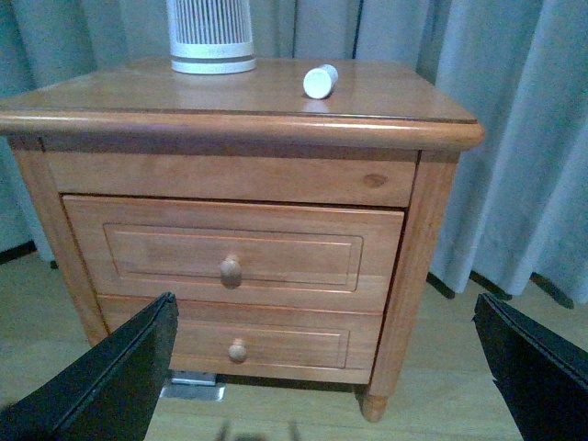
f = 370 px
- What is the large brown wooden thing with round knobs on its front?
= A cabinet with drawers, like a nightstand
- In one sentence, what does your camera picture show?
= A brown wooden cabinet with drawers stands in front of blue-grey curtains, with two white objects on its top and dark gripper fingers at the lower edges of the view.
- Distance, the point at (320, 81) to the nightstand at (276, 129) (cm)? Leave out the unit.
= 8.8
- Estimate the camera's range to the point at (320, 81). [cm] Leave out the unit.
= 38.0
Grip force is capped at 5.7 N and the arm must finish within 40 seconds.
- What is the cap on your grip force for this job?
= 5.7 N
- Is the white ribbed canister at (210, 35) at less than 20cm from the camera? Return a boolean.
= false
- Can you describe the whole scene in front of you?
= A wooden piece of furniture with two knobbed drawer fronts stands on a dull greenish-tan floor, with pale blue curtains hanging behind it. On top are a ribbed white cylindrical object near the back and a small white cylinder lying on its side. Two dark gripper fingers reach in from the lower left and right.
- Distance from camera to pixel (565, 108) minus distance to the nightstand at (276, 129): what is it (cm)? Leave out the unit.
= 32.4
